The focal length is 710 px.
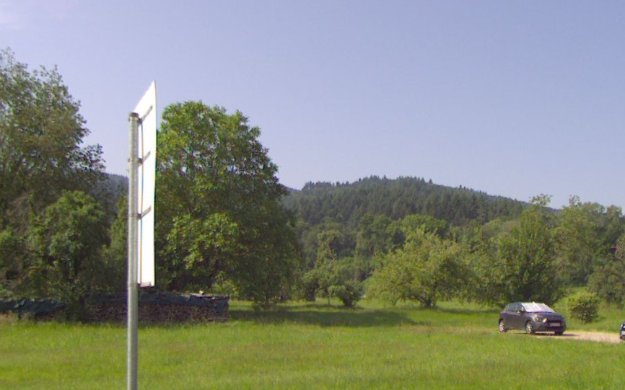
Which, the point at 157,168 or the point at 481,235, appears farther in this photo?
the point at 481,235

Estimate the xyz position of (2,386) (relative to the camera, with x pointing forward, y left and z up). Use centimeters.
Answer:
(1247, 553, -329)

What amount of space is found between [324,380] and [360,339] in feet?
35.4

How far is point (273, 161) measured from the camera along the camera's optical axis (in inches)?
1830

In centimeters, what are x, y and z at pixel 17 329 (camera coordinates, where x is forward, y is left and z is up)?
(2749, 1149, -505)

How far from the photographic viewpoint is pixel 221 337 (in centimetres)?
2376

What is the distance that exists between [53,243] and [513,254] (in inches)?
1418

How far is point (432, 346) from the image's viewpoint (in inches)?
833

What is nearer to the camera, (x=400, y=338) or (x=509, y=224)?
(x=400, y=338)

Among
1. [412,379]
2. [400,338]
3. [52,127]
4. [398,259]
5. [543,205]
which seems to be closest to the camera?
[412,379]

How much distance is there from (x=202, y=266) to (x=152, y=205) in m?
4.65

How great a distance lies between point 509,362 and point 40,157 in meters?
31.1

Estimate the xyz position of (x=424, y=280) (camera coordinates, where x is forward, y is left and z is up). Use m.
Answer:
(47.65, -7.61, -5.52)

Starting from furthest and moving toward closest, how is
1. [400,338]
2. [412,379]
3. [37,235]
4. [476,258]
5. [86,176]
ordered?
[476,258]
[86,176]
[37,235]
[400,338]
[412,379]

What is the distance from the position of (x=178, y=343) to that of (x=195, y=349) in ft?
5.85

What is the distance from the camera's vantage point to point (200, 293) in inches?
1479

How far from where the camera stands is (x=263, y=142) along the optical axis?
4228 centimetres

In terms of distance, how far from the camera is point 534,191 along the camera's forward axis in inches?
2384

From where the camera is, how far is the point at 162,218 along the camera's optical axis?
41.3m

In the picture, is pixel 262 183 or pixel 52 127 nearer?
pixel 52 127

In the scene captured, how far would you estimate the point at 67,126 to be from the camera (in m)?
41.0

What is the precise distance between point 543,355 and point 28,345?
1529 centimetres

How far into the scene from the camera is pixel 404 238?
51.4 meters
